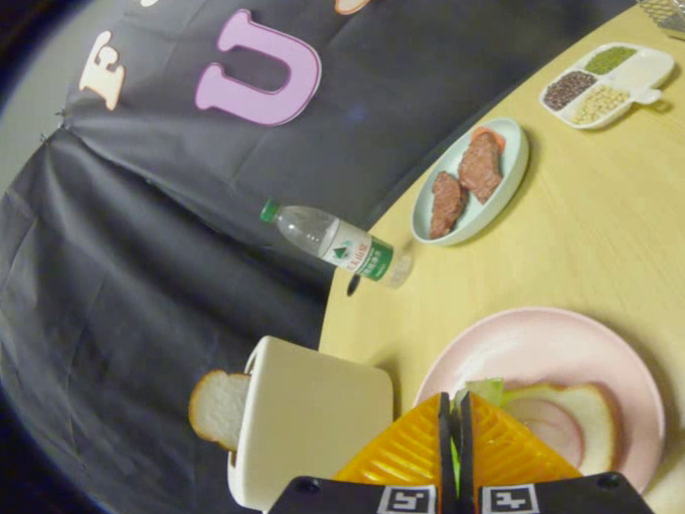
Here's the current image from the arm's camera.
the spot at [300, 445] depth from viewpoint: 10 inches.
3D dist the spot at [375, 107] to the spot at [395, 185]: 9 inches.
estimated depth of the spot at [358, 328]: 22 inches.
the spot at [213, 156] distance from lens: 32 inches.
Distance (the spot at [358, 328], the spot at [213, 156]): 26 inches.
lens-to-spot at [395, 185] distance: 31 inches.
